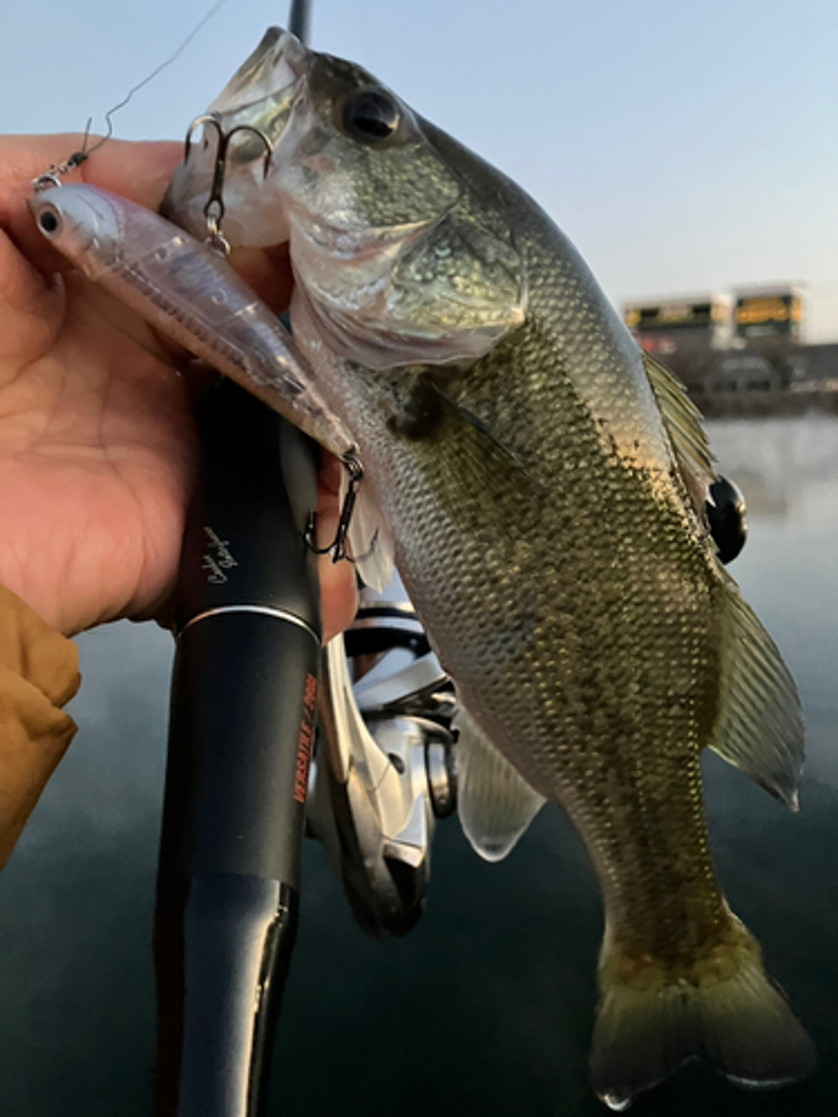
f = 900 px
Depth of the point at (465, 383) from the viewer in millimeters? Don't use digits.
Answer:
one hundred seventy-six millimetres
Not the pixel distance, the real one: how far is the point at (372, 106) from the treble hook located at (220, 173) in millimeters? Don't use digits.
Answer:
thirty-five millimetres
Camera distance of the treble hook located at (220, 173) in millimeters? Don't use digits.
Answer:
one hundred seventy millimetres
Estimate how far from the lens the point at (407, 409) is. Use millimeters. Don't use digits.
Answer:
one hundred seventy-seven millimetres
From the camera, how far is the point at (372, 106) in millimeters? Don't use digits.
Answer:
one hundred eighty millimetres
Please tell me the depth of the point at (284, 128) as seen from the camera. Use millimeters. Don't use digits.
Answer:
one hundred seventy-six millimetres
